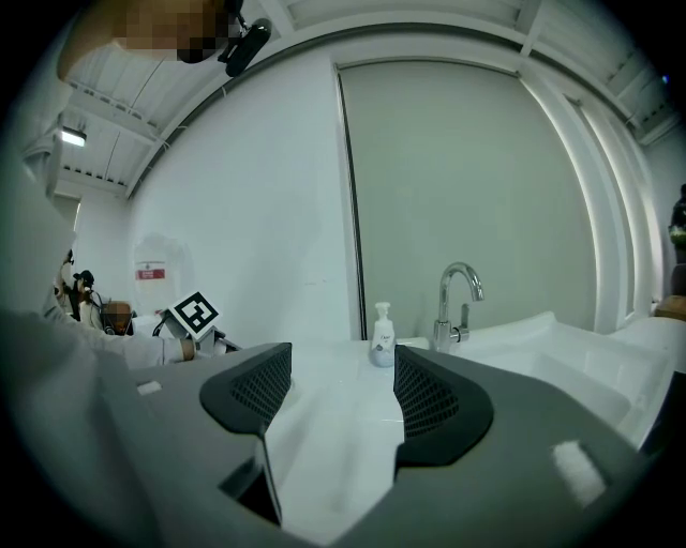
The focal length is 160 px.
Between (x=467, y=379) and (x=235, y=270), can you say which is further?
(x=235, y=270)

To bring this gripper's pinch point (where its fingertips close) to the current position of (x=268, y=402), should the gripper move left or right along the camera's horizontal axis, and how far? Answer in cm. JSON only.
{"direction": "left", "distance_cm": 3.0}

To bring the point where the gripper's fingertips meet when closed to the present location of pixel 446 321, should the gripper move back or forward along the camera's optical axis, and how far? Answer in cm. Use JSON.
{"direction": "forward", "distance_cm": 26.4}

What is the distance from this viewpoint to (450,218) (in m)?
0.55

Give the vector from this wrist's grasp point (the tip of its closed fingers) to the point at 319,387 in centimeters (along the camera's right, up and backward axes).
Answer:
(-4.8, -22.7, -22.3)

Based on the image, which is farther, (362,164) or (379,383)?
(362,164)

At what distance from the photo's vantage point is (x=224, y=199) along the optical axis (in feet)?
2.10

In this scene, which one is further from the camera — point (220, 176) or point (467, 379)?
point (220, 176)

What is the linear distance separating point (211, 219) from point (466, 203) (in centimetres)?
116.1

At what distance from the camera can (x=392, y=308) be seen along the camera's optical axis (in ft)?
1.94

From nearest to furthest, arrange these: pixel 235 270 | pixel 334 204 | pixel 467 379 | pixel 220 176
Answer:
pixel 467 379
pixel 334 204
pixel 235 270
pixel 220 176

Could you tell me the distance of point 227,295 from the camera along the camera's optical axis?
0.60m

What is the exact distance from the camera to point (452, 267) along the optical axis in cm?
32.9

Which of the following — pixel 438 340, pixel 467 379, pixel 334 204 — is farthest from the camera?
pixel 334 204

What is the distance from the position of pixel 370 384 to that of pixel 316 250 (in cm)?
41.2

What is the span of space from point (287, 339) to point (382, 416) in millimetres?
396

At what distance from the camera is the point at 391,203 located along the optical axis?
60.5cm

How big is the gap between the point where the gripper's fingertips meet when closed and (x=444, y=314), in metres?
0.38

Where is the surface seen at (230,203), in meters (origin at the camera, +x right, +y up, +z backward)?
(-0.515, 0.301, -0.627)

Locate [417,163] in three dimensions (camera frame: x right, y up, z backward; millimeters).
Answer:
(318, 456, -586)

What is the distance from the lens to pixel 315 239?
0.52 m

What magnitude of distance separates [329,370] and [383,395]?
6.24 inches

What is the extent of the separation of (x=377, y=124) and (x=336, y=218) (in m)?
0.59

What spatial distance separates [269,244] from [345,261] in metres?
0.29

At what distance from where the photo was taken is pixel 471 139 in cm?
52.9

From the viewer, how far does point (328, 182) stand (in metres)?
0.53

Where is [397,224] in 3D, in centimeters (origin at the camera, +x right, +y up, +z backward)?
(20.9, 17.5, -59.8)
